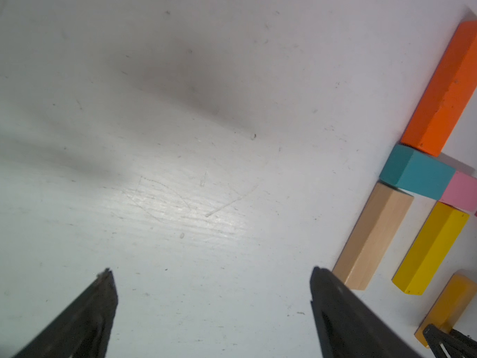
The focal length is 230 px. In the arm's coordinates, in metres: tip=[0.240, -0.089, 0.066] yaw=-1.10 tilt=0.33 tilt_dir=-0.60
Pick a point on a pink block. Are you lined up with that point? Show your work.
Pink block: at (466, 190)
Where the gripper would land: (192, 205)
Gap right in the image ≈ 0.240 m
Gap up in the image ≈ -0.020 m (measured parallel to the ground, though from here the point appears above the landing spot)
Image right, in the arm's axes = (cos(yaw), sin(yaw)) = (cos(-1.10), sin(-1.10)) = (0.454, -0.891)
Image up, in the arm's axes = (-sin(yaw), cos(yaw)) = (0.891, 0.454)
Move = gap right × image right + gap up × image up = 0.240 × (0.454, -0.891) + (-0.020) × (0.891, 0.454) = (0.091, -0.223) m
Target = tip + move = (0.240, -0.089) + (0.091, -0.223) = (0.331, -0.312) m
Length of the move = √(0.091² + (-0.223)²) = 0.241 m
Lined up (within 0.02 m)? 0.241 ≥ 0.02, so no
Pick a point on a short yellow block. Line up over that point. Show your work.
Short yellow block: at (445, 223)
Where the gripper would land: (192, 205)
Gap right in the image ≈ 0.230 m
Gap up in the image ≈ -0.051 m
Image right, in the arm's axes = (cos(yaw), sin(yaw)) = (cos(-1.10), sin(-1.10)) = (0.454, -0.891)
Image up, in the arm's axes = (-sin(yaw), cos(yaw)) = (0.891, 0.454)
Move = gap right × image right + gap up × image up = 0.230 × (0.454, -0.891) + (-0.051) × (0.891, 0.454) = (0.059, -0.228) m
Target = tip + move = (0.240, -0.089) + (0.059, -0.228) = (0.299, -0.317) m
Length of the move = √(0.059² + (-0.228)²) = 0.236 m
Lined up already (within 0.02 m)? 0.236 ≥ 0.02, so no
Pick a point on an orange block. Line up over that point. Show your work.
Orange block: at (475, 42)
Where the gripper would land: (192, 205)
Gap right in the image ≈ 0.193 m
Gap up in the image ≈ 0.091 m
Image right, in the arm's axes = (cos(yaw), sin(yaw)) = (cos(-1.10), sin(-1.10)) = (0.454, -0.891)
Image up, in the arm's axes = (-sin(yaw), cos(yaw)) = (0.891, 0.454)
Move = gap right × image right + gap up × image up = 0.193 × (0.454, -0.891) + 0.091 × (0.891, 0.454) = (0.169, -0.131) m
Target = tip + move = (0.240, -0.089) + (0.169, -0.131) = (0.409, -0.220) m
Length of the move = √(0.169² + (-0.131)²) = 0.214 m
Lined up already (within 0.02 m)? 0.214 ≥ 0.02, so no
